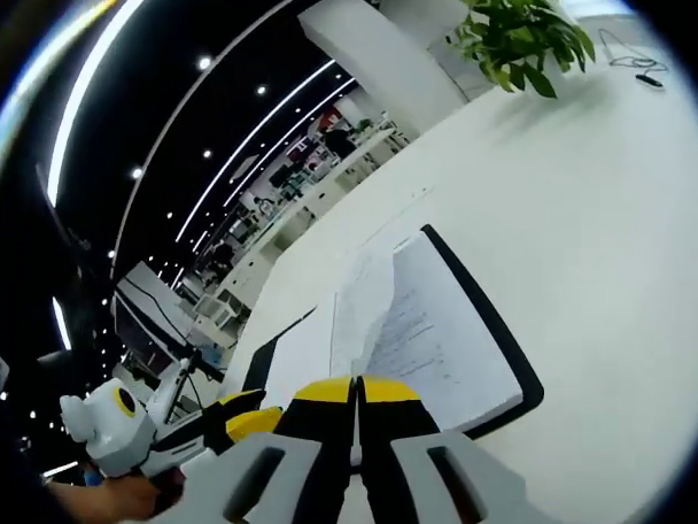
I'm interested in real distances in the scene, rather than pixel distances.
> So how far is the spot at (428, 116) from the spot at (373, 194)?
roughly 2.182 meters
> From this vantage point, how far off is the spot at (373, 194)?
About 0.760 meters.
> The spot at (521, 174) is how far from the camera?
The camera is 0.283 meters from the spot at (521, 174).
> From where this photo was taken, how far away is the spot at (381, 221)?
I'd estimate 0.545 meters.
